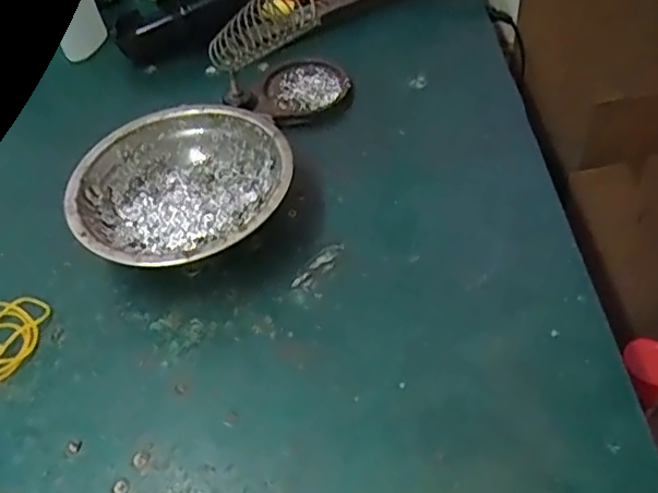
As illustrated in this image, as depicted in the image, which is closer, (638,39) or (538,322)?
(538,322)

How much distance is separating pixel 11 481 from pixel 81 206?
14.5cm

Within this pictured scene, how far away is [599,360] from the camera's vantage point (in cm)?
29.8

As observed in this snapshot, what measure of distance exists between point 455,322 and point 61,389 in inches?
8.11

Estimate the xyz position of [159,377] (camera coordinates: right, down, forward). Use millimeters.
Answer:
(-86, 67, 312)

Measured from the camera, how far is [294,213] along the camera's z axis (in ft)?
1.235

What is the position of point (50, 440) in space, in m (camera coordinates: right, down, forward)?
(-0.134, 0.094, 0.296)

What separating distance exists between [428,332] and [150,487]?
6.02 inches

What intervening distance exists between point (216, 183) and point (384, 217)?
0.344 ft

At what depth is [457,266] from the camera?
34.1 cm

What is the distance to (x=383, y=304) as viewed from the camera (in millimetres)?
331

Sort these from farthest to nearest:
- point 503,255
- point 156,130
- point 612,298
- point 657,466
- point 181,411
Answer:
point 612,298 > point 156,130 > point 503,255 > point 181,411 > point 657,466

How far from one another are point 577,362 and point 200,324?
19.4 cm

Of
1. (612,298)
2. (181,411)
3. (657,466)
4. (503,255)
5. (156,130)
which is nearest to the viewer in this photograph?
(657,466)

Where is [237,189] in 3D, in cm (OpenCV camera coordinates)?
(-5.7, -3.6, 37.9)

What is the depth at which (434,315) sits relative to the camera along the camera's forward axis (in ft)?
1.067

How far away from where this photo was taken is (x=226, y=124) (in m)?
0.386

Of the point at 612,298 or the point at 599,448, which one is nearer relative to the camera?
the point at 599,448

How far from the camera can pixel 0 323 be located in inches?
13.34

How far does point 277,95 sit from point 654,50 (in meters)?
0.658

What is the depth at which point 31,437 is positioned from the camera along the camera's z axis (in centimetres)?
29.7

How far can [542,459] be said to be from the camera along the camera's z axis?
0.269 meters

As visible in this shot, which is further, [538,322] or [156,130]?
[156,130]
